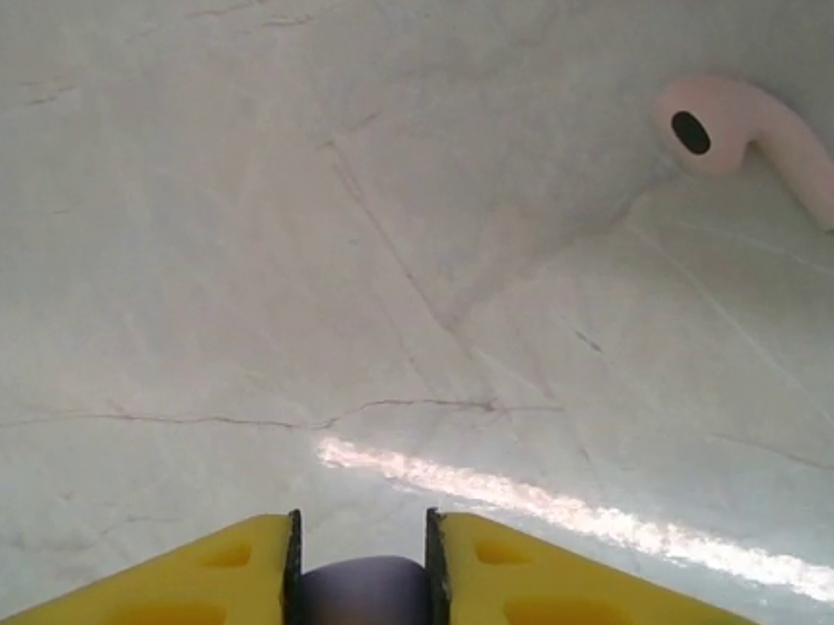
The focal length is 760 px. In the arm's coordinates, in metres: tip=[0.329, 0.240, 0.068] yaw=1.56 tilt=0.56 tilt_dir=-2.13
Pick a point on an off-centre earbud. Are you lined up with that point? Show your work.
Off-centre earbud: pixel (706, 115)
Going straight down, the gripper lands at: (363, 556)
Offset right in the picture ≈ 0.032 m
Offset up in the picture ≈ 0.052 m
Picture right, in the arm's axes = (cos(yaw), sin(yaw)) = (cos(1.56), sin(1.56)) = (0.011, 1.000)
Picture up, in the arm's axes = (-sin(yaw), cos(yaw)) = (-1.000, 0.011)
Move = offset right × picture right + offset up × picture up = 0.032 × (0.011, 1.000) + 0.052 × (-1.000, 0.011) = (-0.052, 0.033) m
Goal = tip + move = (0.329, 0.240) + (-0.052, 0.033) = (0.277, 0.273) m
Distance to move = √((-0.052)² + 0.033²) = 0.062 m
Lined up (within 0.02 m)? 0.062 ≥ 0.02, so no
